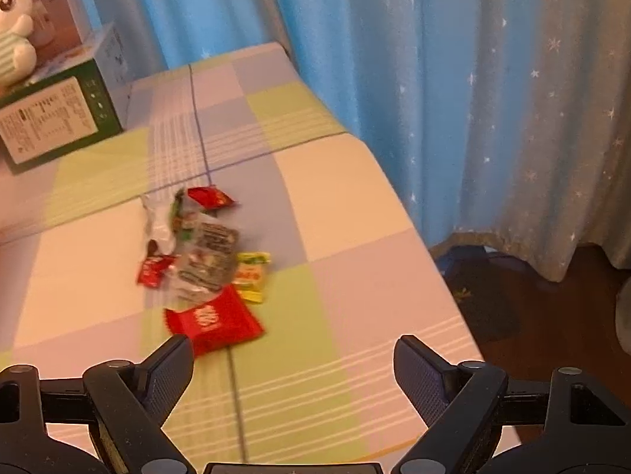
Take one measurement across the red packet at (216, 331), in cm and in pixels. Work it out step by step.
True size ≈ 3.7 cm
Edge pixels: (205, 302), (223, 348)
Size in pixels = √((223 - 205)² + (348 - 302)²) = 49 px
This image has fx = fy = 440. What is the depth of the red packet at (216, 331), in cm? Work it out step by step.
Distance = focal length · true size / size in pixels = 440 · 3.7 / 49 = 33.2 cm
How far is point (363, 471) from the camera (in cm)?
5.8
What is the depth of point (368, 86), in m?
0.927
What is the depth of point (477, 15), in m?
0.786
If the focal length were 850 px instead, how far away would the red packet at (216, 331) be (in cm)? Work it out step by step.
Distance = focal length · true size / size in pixels = 850 · 3.7 / 49 = 64.2 cm
